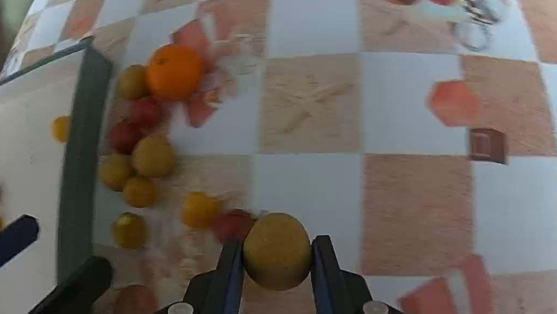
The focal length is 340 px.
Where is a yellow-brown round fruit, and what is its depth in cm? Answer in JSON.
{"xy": [278, 242], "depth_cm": 10.3}
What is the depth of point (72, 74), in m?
0.26
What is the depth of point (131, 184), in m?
0.20
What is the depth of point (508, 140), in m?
0.16
